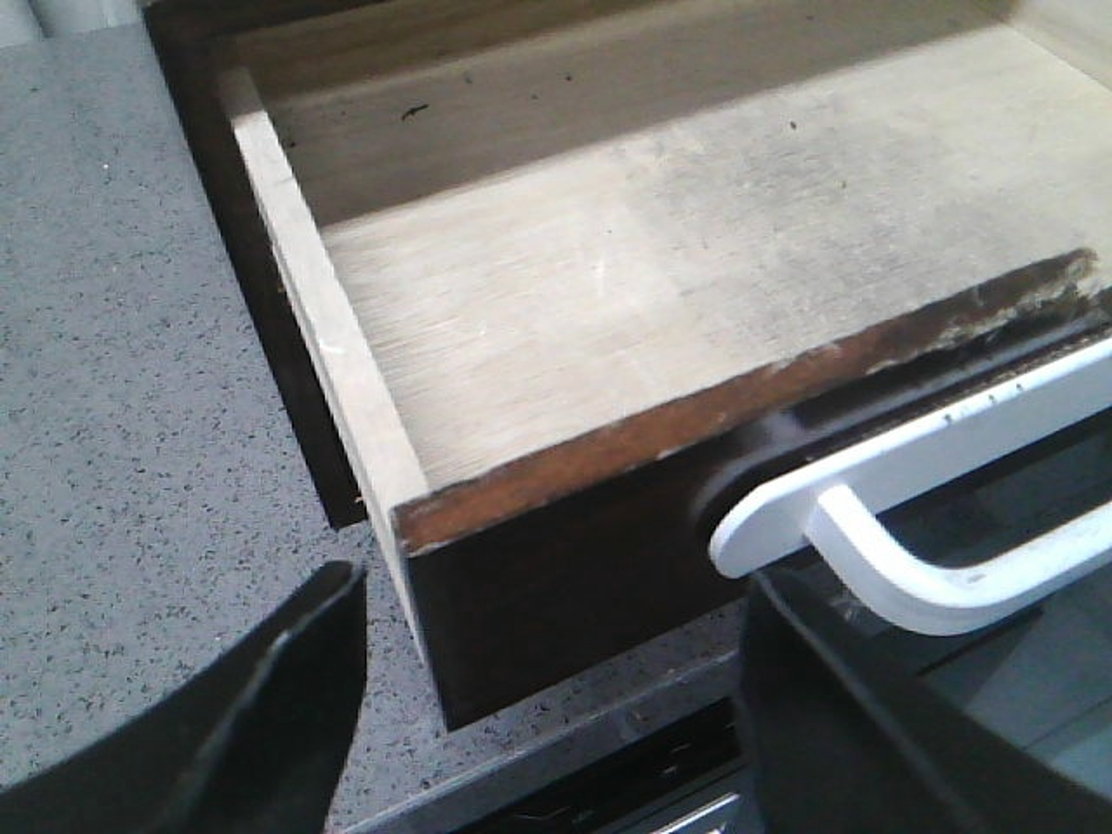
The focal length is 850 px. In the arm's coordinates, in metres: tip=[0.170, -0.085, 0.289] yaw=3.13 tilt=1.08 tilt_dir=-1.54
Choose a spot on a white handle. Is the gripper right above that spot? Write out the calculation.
White handle: at (925, 598)
Spot straight below the gripper: (564, 801)
Gap right in the image ≈ 0.063 m
Gap up in the image ≈ 0.019 m
Image right, in the arm's axes = (cos(yaw), sin(yaw)) = (cos(3.13), sin(3.13)) = (-1.000, 0.012)
Image up, in the arm's axes = (-sin(yaw), cos(yaw)) = (-0.012, -1.000)
Move = gap right × image right + gap up × image up = 0.063 × (-1.000, 0.012) + 0.019 × (-0.012, -1.000) = (-0.063, -0.018) m
New position = tip + move = (0.170, -0.085) + (-0.063, -0.018) = (0.107, -0.103) m
Distance to move = √((-0.063)² + (-0.018)²) = 0.066 m
Lined up (within 0.02 m)? 0.066 ≥ 0.02, so no
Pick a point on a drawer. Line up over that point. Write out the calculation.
Drawer: at (581, 238)
Spot straight below the gripper: (564, 801)
Gap right in the image ≈ 0.005 m
Gap up in the image ≈ 0.171 m
Image right, in the arm's axes = (cos(yaw), sin(yaw)) = (cos(3.13), sin(3.13)) = (-1.000, 0.012)
Image up, in the arm's axes = (-sin(yaw), cos(yaw)) = (-0.012, -1.000)
Move = gap right × image right + gap up × image up = 0.005 × (-1.000, 0.012) + 0.171 × (-0.012, -1.000) = (-0.007, -0.171) m
New position = tip + move = (0.170, -0.085) + (-0.007, -0.171) = (0.163, -0.256) m
Distance to move = √((-0.007)² + (-0.171)²) = 0.171 m
Lined up to begin with (within 0.02 m)? 0.171 ≥ 0.02, so no
